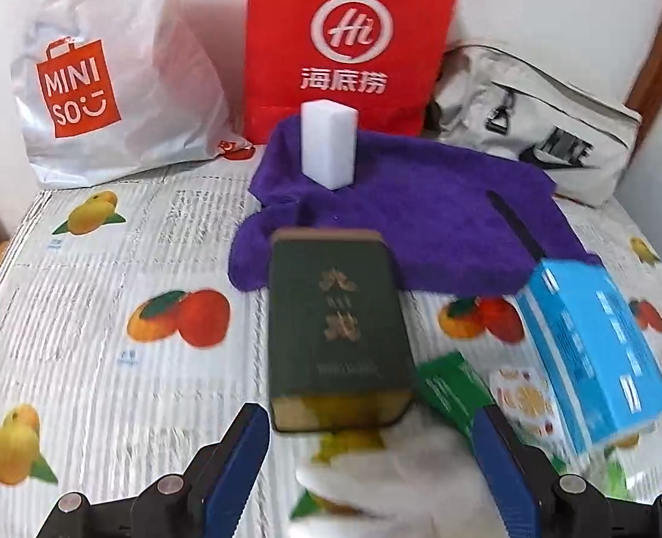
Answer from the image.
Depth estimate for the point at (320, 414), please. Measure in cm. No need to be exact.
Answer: 19 cm from the camera.
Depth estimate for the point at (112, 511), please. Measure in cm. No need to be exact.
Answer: 6 cm from the camera.
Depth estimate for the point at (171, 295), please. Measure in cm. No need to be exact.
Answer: 27 cm from the camera.
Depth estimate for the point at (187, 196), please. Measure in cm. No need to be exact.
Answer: 36 cm from the camera.
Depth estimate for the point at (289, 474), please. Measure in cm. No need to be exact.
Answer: 20 cm from the camera.
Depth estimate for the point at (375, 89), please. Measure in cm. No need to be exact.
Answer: 40 cm from the camera.
